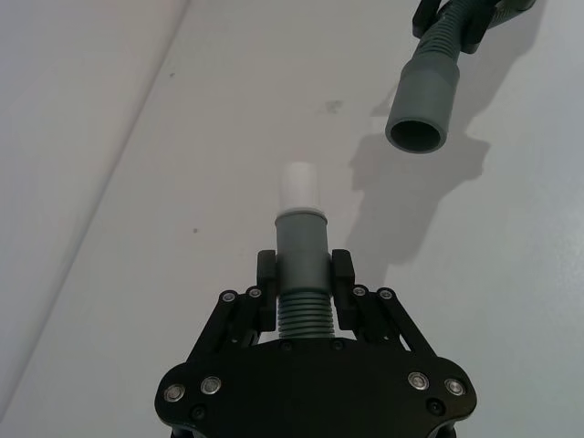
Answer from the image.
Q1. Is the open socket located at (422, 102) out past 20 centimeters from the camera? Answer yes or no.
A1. no

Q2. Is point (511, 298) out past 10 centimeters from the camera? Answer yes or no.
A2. yes

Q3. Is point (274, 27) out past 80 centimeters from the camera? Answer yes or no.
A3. no

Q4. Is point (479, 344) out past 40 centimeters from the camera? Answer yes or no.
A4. no

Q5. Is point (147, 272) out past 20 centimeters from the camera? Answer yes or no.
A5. yes

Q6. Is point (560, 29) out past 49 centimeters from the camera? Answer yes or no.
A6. no

